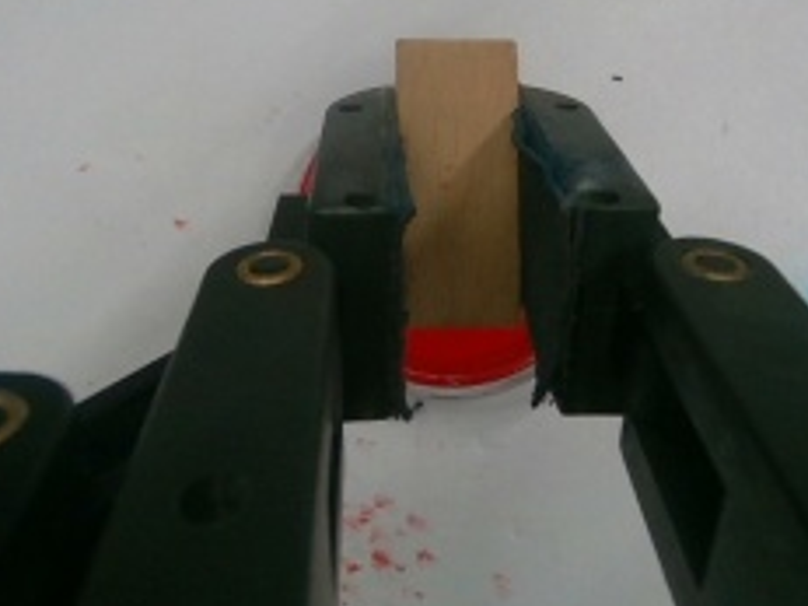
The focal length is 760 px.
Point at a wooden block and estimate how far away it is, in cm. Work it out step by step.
Location: (456, 71)
Opposite edges: (456, 42), (460, 323)
Span in the image = √((460 − 456)² + (323 − 42)²) = 281 px
Real span ≈ 3.9 cm
Distance from the camera = focal length × real span ÷ span in the image = 760 × 3.9 ÷ 281 = 10.5 cm
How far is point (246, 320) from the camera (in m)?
0.069
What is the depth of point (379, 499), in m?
0.184
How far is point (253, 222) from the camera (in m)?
0.202
